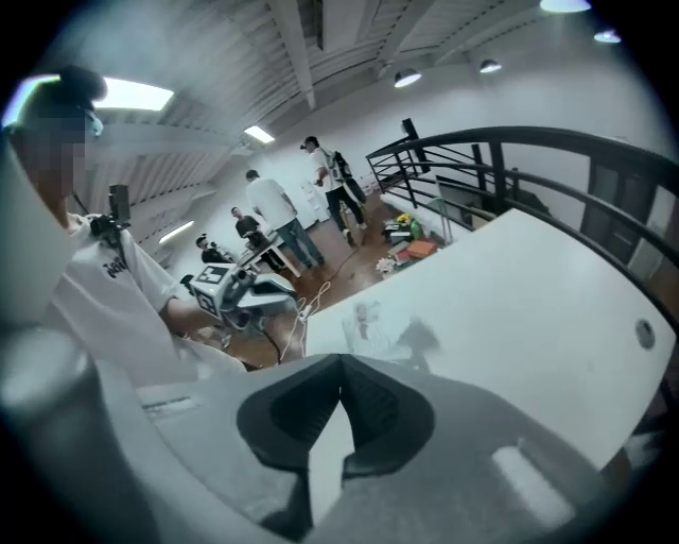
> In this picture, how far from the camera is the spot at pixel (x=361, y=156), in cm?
About 367.9cm.
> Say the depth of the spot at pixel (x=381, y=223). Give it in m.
About 2.658m.
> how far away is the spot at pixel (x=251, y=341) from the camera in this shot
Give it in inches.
About 83.4in.
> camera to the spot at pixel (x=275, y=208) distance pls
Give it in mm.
About 2206mm.
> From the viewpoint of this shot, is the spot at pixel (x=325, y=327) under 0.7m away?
Yep.
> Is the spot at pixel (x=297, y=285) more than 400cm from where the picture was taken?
Nope.
